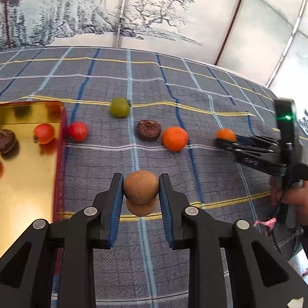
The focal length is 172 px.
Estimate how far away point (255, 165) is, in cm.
20.2
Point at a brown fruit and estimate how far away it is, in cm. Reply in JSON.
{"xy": [140, 187], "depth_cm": 10.0}
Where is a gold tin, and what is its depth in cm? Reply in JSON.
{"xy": [3, 213], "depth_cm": 15.3}
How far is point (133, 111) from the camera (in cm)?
33.0
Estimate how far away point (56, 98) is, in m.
0.32
